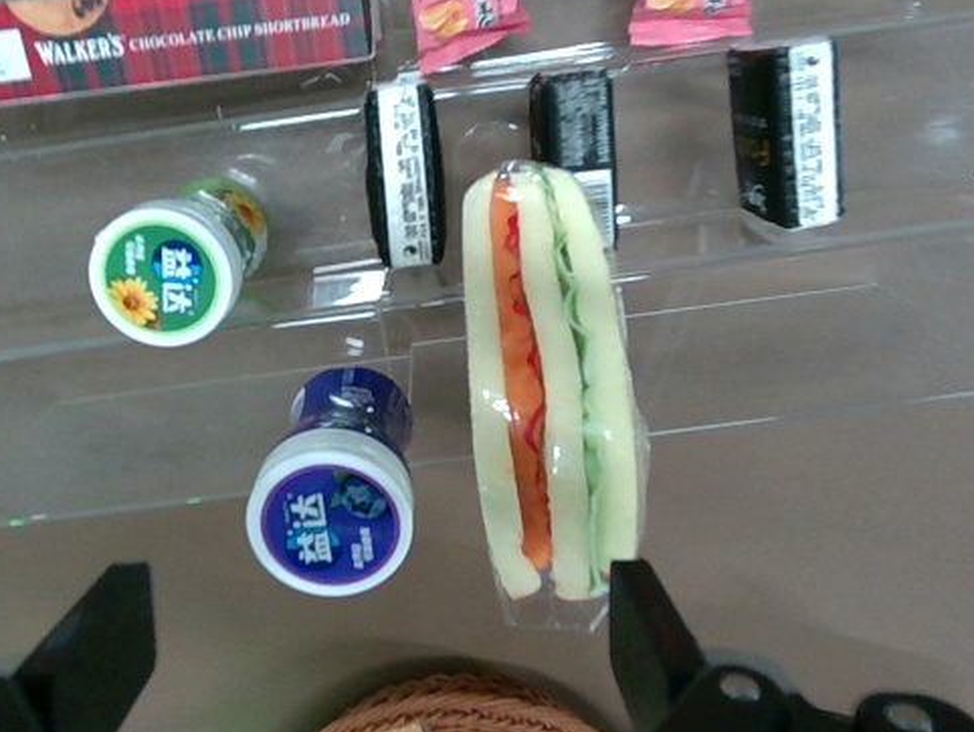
**Question:** How far forward is the blue-lidded tub seen at column 330, row 504, measured from the fingertips along where the gripper points (inches)? Round it.
**Answer:** 4

**Question:** State the lateral offset of the blue-lidded tub seen at column 330, row 504 with respect to the gripper tips. In inches, please. Round it. Count left as positive.
**Answer:** +1

